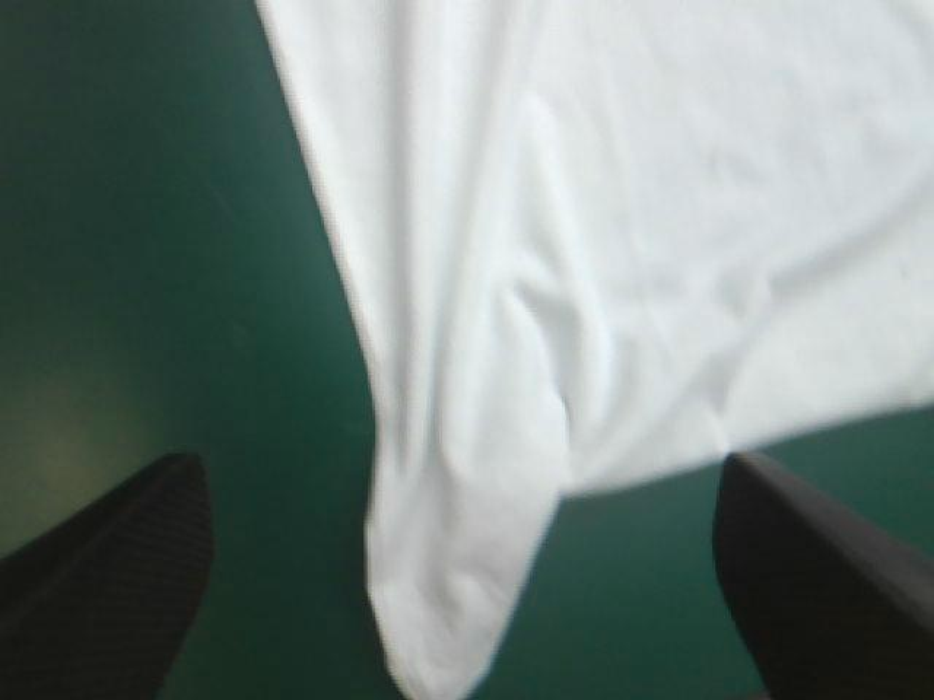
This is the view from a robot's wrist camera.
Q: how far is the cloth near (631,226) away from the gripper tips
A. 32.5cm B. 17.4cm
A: B.
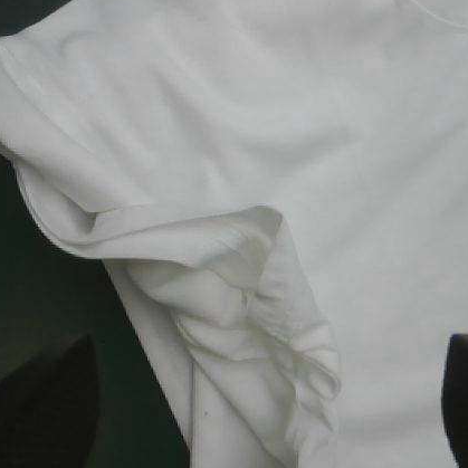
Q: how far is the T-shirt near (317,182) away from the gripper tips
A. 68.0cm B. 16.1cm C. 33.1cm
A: B.
